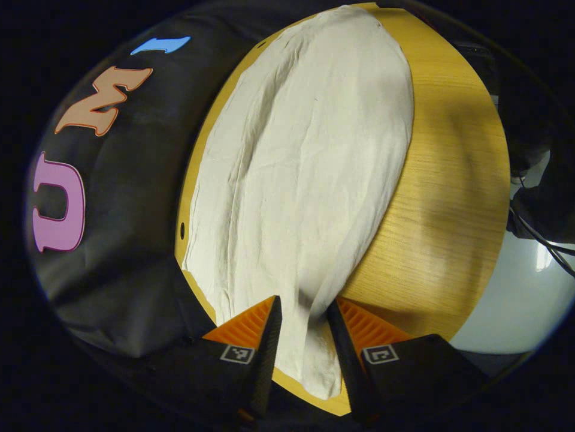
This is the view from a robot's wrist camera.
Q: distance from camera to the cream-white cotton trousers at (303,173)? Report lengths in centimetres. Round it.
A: 17 cm
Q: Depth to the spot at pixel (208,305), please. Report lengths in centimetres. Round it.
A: 34 cm
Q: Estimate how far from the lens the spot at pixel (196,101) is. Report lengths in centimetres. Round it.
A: 53 cm
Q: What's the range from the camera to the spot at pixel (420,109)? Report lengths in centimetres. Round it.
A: 9 cm
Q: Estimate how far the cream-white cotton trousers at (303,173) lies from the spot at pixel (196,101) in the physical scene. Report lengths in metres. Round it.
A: 0.67 m
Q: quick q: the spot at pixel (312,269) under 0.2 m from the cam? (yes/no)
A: yes
